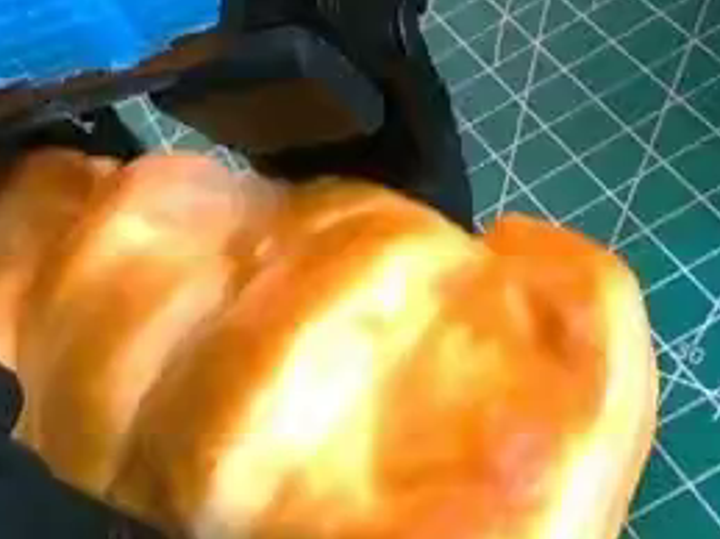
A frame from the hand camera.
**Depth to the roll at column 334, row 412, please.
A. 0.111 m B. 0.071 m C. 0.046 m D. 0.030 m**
A. 0.111 m

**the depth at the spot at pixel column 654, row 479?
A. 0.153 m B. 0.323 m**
A. 0.153 m

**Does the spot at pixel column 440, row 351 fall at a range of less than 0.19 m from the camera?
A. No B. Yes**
B. Yes

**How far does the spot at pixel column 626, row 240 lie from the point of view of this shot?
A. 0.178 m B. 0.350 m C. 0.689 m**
A. 0.178 m

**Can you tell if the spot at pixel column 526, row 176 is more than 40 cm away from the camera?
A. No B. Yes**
A. No

